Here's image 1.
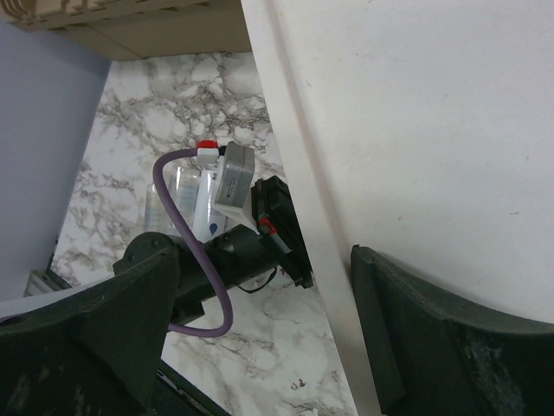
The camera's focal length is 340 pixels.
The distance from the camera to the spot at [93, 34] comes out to 54 cm.
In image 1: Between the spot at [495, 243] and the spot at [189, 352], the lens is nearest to the spot at [495, 243].
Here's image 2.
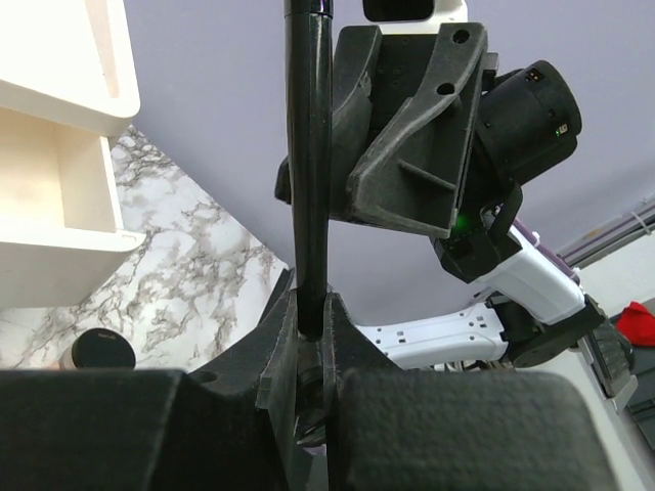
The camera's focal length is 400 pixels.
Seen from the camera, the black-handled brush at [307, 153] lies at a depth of 12 cm.
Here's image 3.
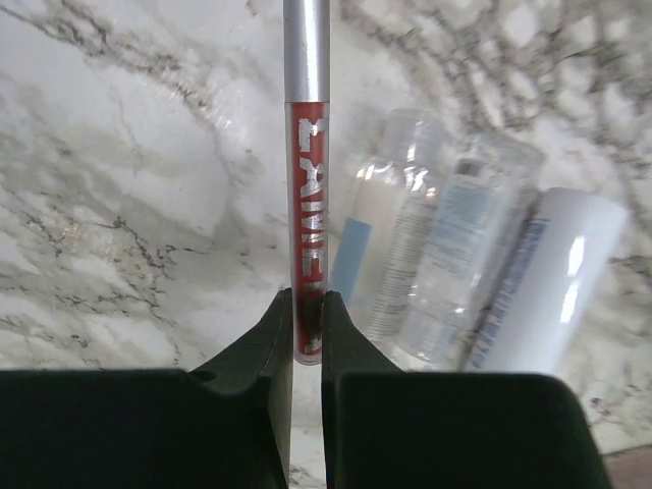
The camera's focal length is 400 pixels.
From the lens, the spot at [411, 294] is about 21 cm away.
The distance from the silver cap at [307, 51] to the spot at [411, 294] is 13 cm.
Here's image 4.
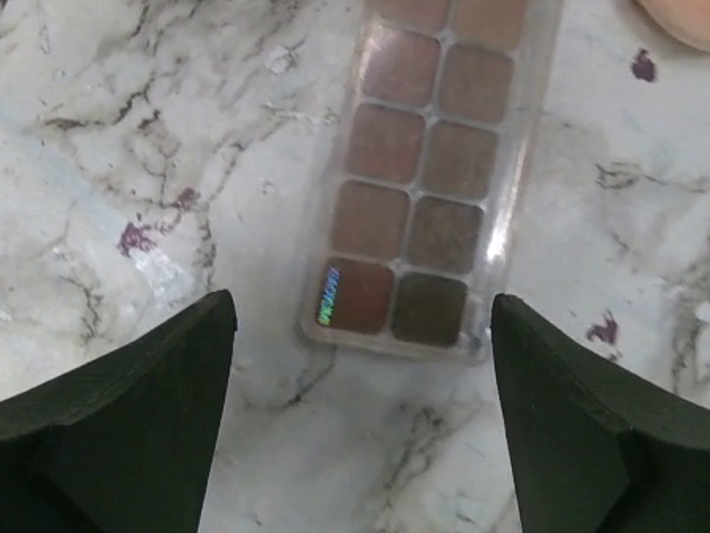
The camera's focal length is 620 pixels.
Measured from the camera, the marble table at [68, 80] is 16 cm away.
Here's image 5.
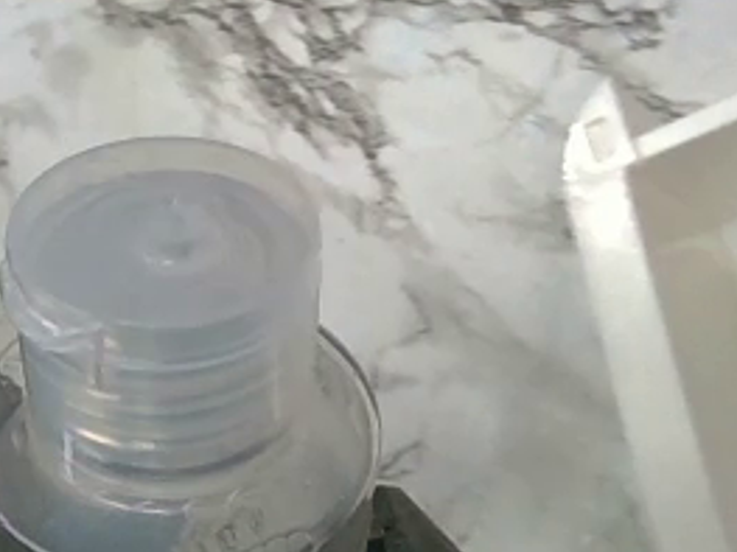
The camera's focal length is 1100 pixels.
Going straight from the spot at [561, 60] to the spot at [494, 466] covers 12 cm.
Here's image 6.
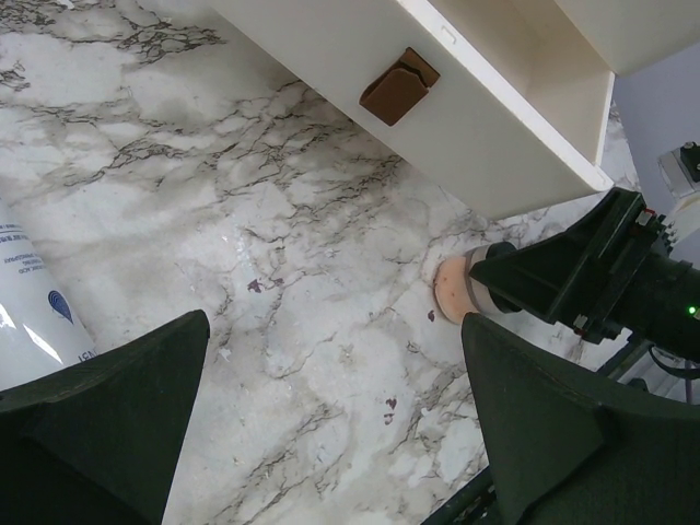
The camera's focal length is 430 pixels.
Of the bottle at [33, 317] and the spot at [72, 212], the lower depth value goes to the bottle at [33, 317].
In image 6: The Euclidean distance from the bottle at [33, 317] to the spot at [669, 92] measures 73 cm.
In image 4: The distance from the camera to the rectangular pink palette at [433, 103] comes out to 17 cm.
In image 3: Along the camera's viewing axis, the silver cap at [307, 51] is 11 cm out.
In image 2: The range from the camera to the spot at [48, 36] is 29 cm.
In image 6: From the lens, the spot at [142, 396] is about 10 cm away.
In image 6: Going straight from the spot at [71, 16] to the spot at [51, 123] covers 7 cm.
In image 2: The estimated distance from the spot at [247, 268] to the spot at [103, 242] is 45 cm.
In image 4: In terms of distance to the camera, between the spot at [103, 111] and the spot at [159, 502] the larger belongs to the spot at [103, 111].
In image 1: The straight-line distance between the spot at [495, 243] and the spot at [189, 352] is 47 cm.
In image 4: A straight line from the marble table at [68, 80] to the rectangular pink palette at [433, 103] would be 10 cm long.
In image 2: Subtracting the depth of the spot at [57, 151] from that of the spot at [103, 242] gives -9 cm.
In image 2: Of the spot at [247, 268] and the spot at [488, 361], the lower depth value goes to the spot at [488, 361].
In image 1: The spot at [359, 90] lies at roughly 16 cm from the camera.
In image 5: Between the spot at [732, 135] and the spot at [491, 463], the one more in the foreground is the spot at [732, 135].
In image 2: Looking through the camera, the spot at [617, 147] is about 63 cm away.
